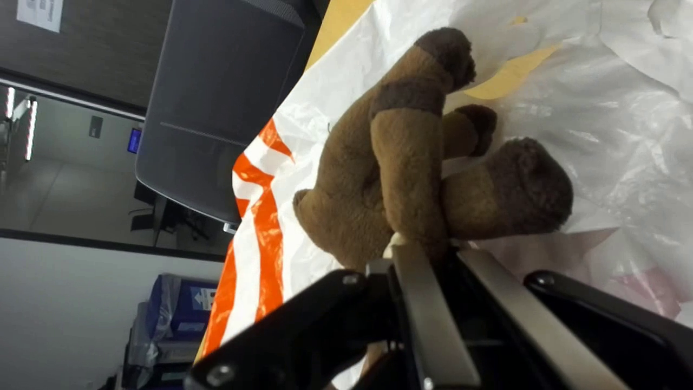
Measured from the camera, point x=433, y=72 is 14.3 centimetres away.
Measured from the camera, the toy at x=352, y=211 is 16.9 centimetres away.
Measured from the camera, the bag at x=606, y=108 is 18.7 centimetres away.
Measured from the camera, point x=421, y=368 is 7.6 centimetres away.
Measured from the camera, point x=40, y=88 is 274.7 centimetres away.
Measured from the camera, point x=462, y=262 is 13.3 centimetres away.
